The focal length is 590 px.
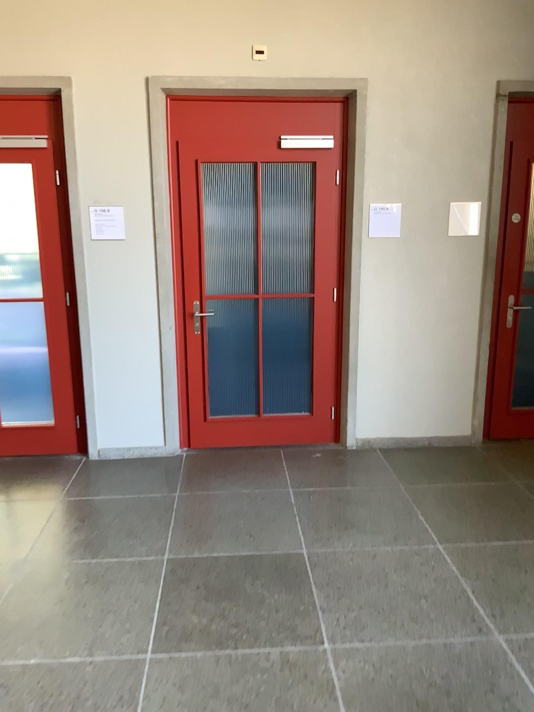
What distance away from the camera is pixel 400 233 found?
13.1ft

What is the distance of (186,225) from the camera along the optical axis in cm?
393

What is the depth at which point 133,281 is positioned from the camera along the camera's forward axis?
3.92m

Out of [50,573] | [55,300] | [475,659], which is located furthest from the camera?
[55,300]

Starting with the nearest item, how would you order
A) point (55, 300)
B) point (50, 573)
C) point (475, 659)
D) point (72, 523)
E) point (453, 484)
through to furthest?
point (475, 659) < point (50, 573) < point (72, 523) < point (453, 484) < point (55, 300)

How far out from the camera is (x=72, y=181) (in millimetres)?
3799

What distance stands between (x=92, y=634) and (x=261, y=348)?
224 centimetres

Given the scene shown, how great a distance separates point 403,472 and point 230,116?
2563 mm

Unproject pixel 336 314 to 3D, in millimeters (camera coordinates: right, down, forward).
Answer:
(489, -234, 4102)

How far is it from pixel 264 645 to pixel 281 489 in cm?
136

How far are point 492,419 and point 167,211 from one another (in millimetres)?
2748

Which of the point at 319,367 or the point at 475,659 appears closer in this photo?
the point at 475,659

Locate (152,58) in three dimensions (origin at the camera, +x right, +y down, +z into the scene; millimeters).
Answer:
(-693, -1779, 3639)

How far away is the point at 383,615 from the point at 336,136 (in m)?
2.86

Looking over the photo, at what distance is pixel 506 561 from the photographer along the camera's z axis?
284 centimetres

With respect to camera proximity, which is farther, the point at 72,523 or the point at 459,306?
the point at 459,306

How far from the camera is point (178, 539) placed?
3059 mm

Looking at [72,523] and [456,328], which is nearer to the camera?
[72,523]

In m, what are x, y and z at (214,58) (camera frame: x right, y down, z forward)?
(-0.32, -1.80, 3.67)

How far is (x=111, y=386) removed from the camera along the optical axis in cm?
406

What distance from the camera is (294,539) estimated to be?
306 centimetres

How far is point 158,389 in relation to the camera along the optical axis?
13.4 feet

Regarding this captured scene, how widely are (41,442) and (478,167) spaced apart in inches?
139
